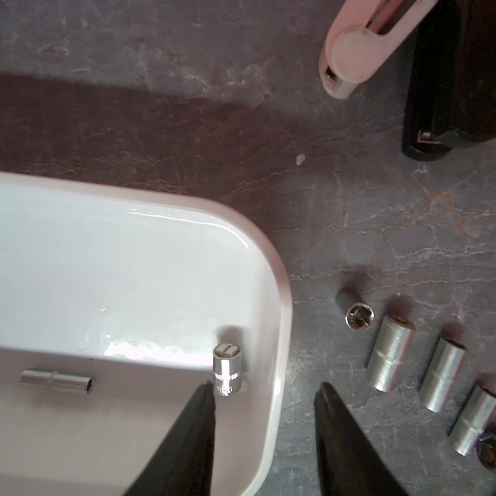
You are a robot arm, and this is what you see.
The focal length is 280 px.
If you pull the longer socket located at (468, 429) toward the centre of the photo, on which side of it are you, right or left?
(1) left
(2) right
(1) left
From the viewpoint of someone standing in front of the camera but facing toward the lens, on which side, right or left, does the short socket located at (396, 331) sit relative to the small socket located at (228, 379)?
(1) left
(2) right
(1) left
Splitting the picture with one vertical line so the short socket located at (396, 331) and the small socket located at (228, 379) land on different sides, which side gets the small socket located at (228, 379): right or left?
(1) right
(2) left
(2) left
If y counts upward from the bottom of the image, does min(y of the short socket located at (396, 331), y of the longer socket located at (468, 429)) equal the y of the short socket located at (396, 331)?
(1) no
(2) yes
(1) no
